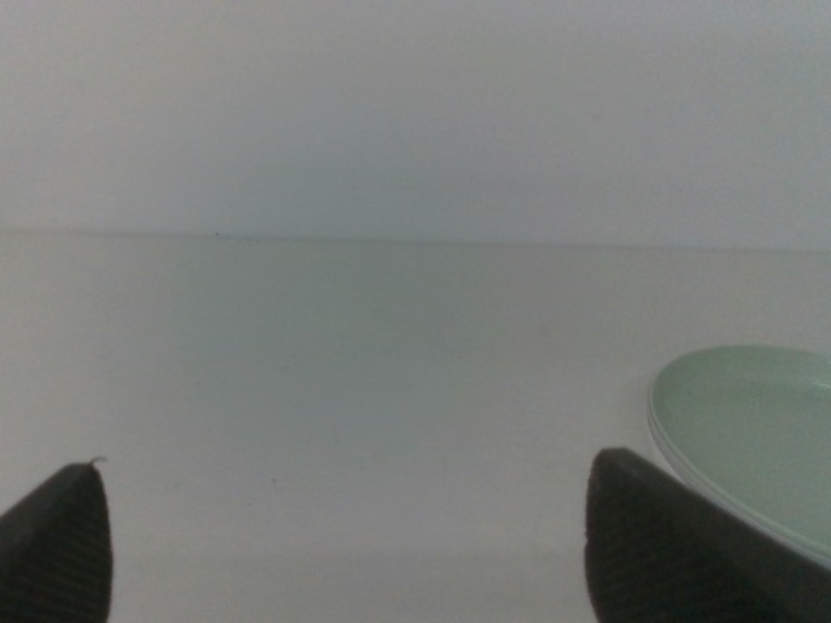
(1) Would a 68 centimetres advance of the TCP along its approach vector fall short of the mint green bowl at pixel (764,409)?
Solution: No
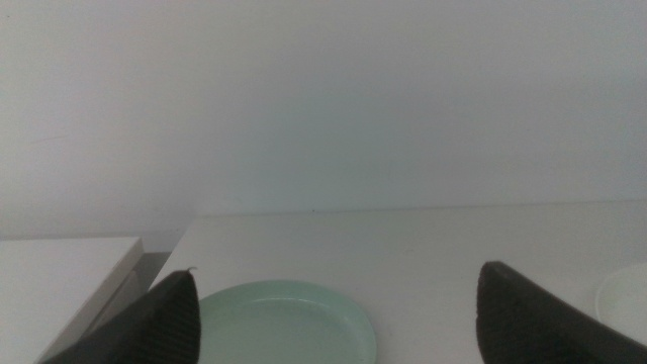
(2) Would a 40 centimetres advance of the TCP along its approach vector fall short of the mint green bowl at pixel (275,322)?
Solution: No
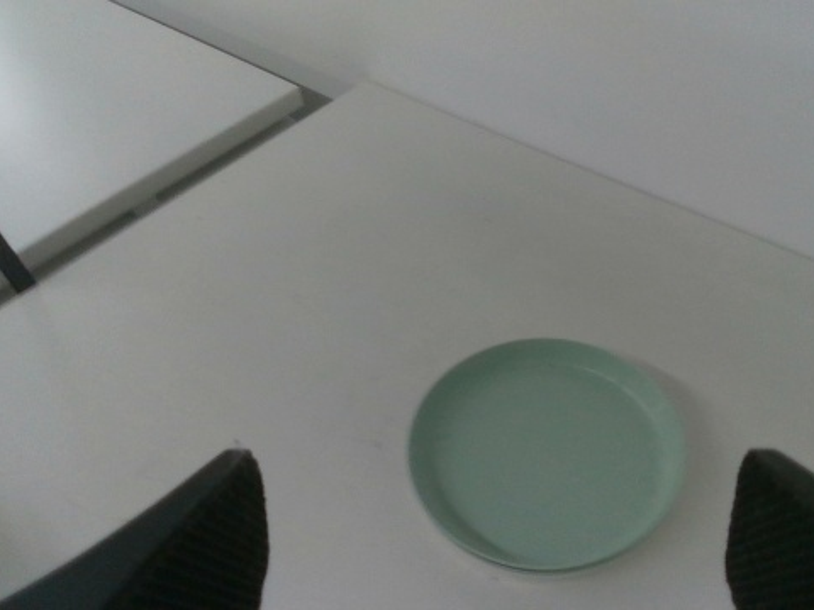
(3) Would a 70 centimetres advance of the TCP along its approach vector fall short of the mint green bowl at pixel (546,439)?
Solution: No
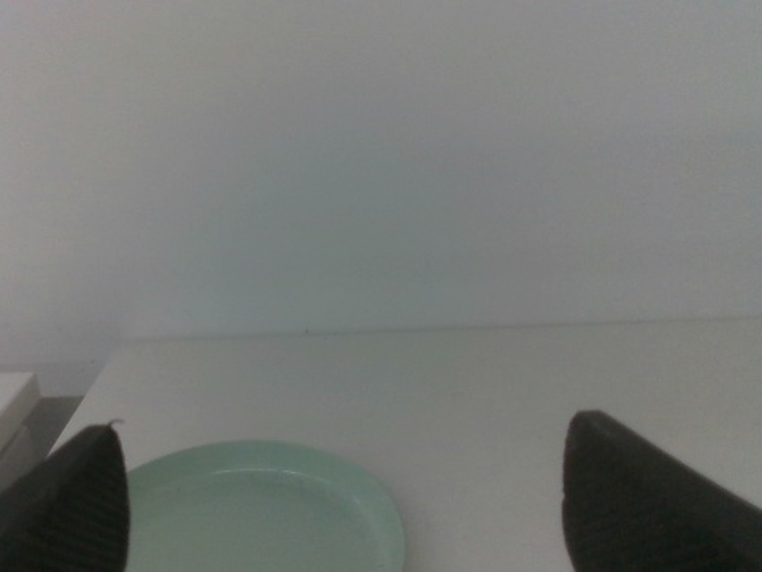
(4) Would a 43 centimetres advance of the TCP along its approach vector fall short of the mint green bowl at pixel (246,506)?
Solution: No
